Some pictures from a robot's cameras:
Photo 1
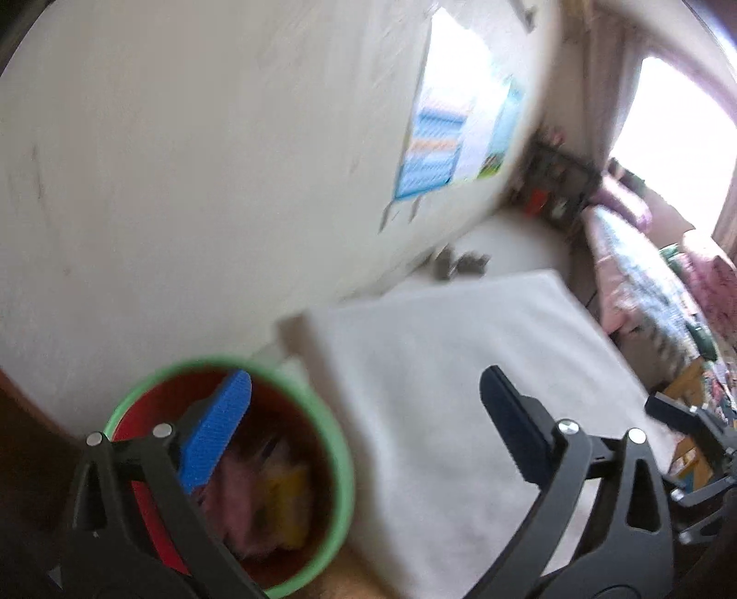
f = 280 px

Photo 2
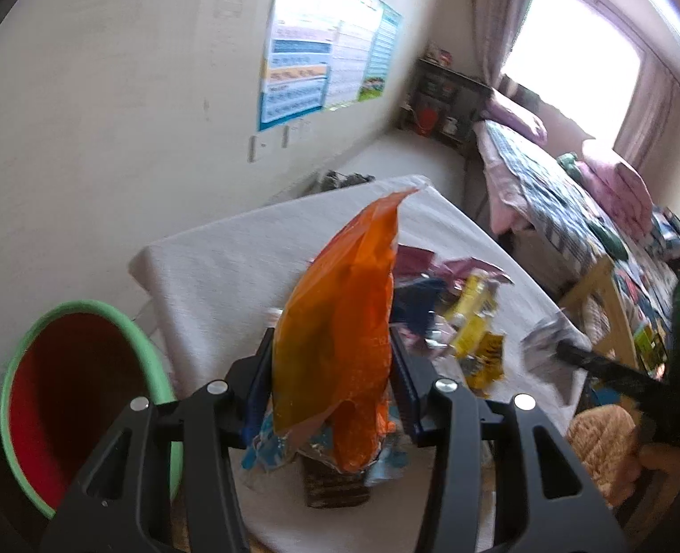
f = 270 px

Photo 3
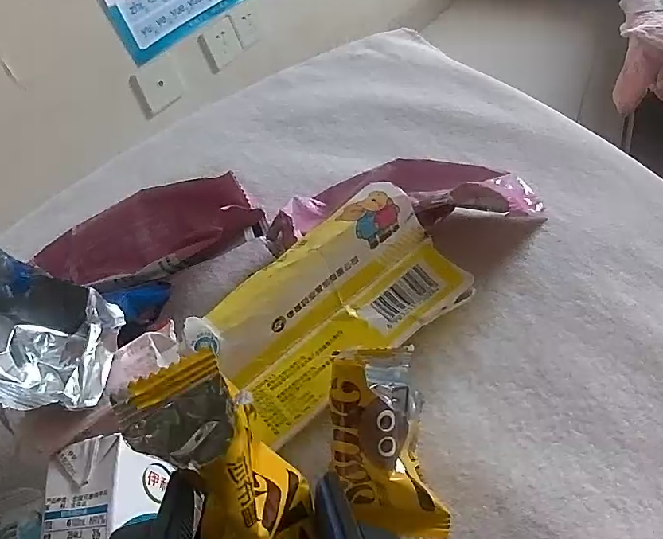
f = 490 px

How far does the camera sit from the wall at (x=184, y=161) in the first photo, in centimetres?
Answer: 30.4 centimetres, roughly.
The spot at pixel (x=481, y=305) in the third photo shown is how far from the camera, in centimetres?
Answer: Depth: 22.4 centimetres.
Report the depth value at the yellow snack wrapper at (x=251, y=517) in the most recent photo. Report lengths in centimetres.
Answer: Looks like 9.3 centimetres.
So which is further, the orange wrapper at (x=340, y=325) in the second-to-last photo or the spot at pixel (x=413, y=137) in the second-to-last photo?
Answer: The spot at pixel (x=413, y=137) in the second-to-last photo is farther.
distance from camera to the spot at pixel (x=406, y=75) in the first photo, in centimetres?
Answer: I'd say 51.7 centimetres.
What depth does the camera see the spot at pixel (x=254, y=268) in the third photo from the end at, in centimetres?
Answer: Roughly 53.5 centimetres.
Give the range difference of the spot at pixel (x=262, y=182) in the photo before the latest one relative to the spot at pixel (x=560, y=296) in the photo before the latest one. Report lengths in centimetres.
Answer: by 25.4 centimetres
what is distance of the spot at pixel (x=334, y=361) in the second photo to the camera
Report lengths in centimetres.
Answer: About 8.6 centimetres.
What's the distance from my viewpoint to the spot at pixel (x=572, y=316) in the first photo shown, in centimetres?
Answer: Roughly 46.0 centimetres.
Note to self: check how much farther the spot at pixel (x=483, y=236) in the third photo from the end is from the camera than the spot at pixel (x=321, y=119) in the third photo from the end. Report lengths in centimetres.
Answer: Approximately 122.5 centimetres.
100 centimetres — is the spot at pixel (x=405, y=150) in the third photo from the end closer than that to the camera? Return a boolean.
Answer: True
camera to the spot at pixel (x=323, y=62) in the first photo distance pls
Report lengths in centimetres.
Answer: About 36.1 centimetres from the camera.
